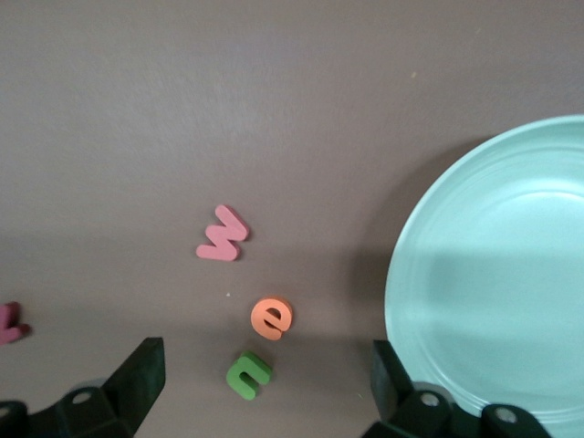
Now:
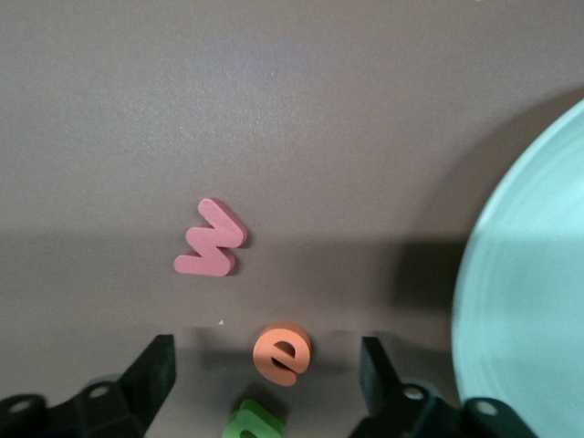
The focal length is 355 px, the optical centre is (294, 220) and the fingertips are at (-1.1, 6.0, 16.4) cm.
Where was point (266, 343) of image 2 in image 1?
[260, 309]
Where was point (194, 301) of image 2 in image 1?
[209, 279]
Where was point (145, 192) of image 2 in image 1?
[175, 198]
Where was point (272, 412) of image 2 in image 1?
[263, 359]
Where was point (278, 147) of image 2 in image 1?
[273, 169]
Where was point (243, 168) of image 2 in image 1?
[247, 183]
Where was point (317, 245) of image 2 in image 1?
[298, 241]
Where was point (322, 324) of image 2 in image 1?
[301, 297]
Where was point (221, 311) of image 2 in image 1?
[228, 286]
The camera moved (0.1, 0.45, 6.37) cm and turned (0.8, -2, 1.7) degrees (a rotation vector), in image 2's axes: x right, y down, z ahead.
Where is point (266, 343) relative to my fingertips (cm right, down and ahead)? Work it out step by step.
Match in image 1: (260, 309)
Lens distortion: small
Corrected for the turn = (260, 309) rotated by (-0.8, 2, -1.7) degrees = (275, 315)
Parallax in y = 315 - 343 = -28 px
Pixels from centre = 315 - 220 = 95 px
Depth = (focal length · move down - pixels from centre · move ahead) / parallax = (355 · 0.45 - 95 · 6.37) / (-28) = (159.75 - 605.15) / (-28) = -445.4 / (-28) = 15.9 cm
Right of the camera = (x - centre x) · depth / focal length = (266 - 294) · 15.9 / 355 = -1.3 cm
Down from the camera = (y - centre y) · depth / focal length = (343 - 220) · 15.9 / 355 = 5.5 cm
Offset = (right, down, depth) - fingertips = (-1.3, 5.5, 15.9) - (-1.1, 6.0, 16.4) = (-0.2, -0.5, -0.5) cm
Between the fingers? yes
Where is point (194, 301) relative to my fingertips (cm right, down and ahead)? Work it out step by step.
Match in image 1: (209, 279)
Lens distortion: small
Corrected for the turn = (209, 279) rotated by (-0.8, 2, -1.7) degrees = (224, 286)
Parallax in x = 224 - 194 = 30 px
Pixels from centre = 224 - 294 = -70 px
Depth = (focal length · move right - pixels from centre · move ahead) / parallax = (355 · 0.1 - (-70) · 6.37) / 30 = (35.5 - (-445.9)) / 30 = 481.4 / 30 = 16.0 cm
Right of the camera = (x - centre x) · depth / focal length = (194 - 294) · 16.0 / 355 = -4.5 cm
Down from the camera = (y - centre y) · depth / focal length = (301 - 220) · 16.0 / 355 = 3.7 cm
Offset = (right, down, depth) - fingertips = (-4.5, 3.7, 16.0) - (-1.1, 6.0, 16.4) = (-3.4, -2.3, -0.4) cm
Between the fingers? no
